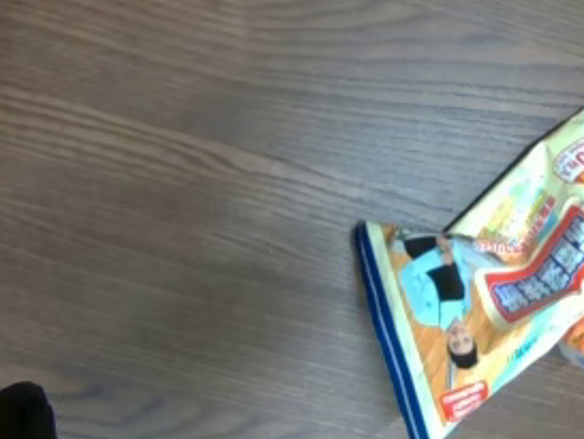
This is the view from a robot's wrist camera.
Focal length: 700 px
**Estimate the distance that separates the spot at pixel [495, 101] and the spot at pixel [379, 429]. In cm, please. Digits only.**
23.0

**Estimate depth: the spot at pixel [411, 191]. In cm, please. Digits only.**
45.5

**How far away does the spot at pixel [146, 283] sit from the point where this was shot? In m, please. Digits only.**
0.456

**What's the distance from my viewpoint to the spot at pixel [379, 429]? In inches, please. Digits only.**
18.0

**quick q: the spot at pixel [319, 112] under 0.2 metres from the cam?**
nope

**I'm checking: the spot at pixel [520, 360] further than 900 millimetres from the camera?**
nope

